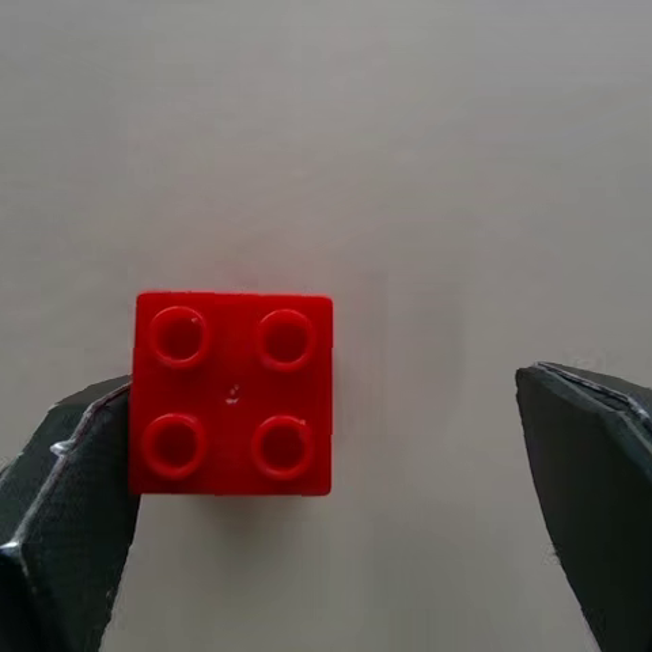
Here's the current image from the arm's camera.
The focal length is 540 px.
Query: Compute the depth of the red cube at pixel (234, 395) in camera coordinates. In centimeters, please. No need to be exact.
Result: The distance from the camera to the red cube at pixel (234, 395) is 8 cm.
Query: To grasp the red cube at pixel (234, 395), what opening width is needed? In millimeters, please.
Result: The real-world width of the red cube at pixel (234, 395) is close to 32 mm.
